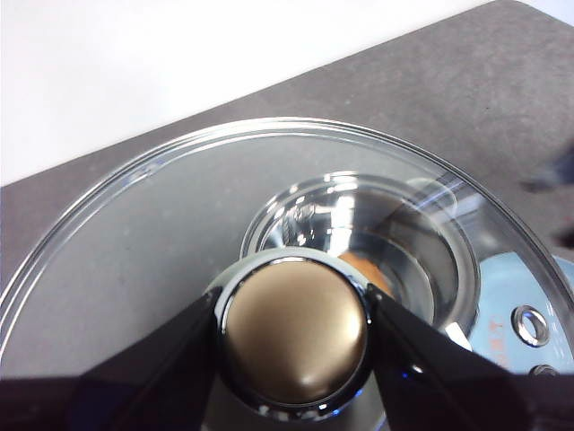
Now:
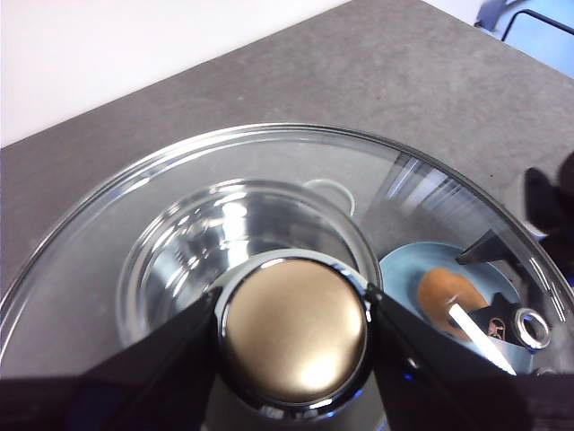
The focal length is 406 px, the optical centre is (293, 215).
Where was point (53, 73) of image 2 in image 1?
[191, 72]
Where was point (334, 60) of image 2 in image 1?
[443, 69]
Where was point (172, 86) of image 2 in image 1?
[286, 89]
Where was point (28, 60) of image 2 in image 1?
[173, 60]
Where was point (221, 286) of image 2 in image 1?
moved
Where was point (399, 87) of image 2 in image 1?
[511, 98]
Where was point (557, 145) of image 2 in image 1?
out of view
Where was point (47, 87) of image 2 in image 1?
[185, 85]
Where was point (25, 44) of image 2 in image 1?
[172, 46]
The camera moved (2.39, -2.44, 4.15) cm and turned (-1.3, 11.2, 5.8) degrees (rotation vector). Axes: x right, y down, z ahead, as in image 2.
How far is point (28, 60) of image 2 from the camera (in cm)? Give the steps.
Same point in image 1: (173, 60)
Lens distortion: small
Corrected for the turn = (173, 60) rotated by (1.3, -11.2, -5.8) degrees = (61, 54)
Shift in x = 61 − 28 = 33 px
Pixels from centre = 61 − 293 = -232 px
Depth = (focal length × move right − pixels from centre × move ahead) ÷ shift = (406 × 2.39 − (-232) × 4.15) ÷ 33 = (970.34 − (-962.8)) ÷ 33 = 1933.14 ÷ 33 = 58.6 cm
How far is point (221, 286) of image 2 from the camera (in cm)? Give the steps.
Same point in image 1: it moved, so can't triangulate
Depth by eye ≈ 11.7 cm
